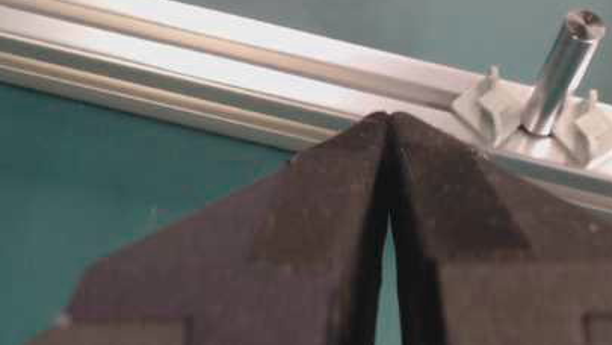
The short metal post at pixel x=581, y=32 measures 1.2 cm across.
